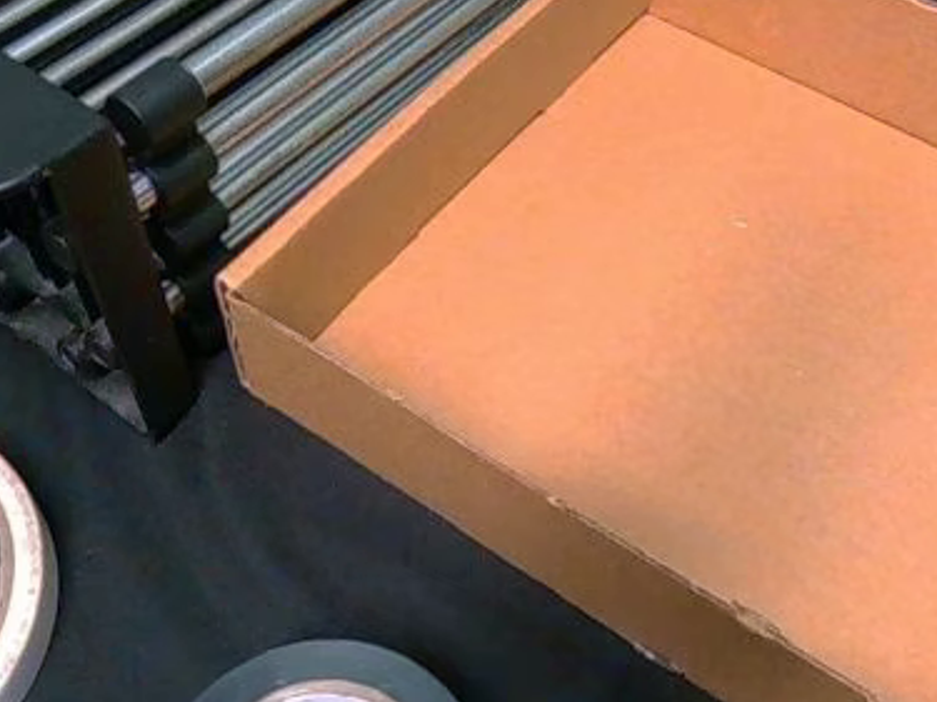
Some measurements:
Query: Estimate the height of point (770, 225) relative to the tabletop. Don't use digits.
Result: Zero centimetres
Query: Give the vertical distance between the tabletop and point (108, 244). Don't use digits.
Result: Seven centimetres
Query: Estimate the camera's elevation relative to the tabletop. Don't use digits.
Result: Twenty centimetres
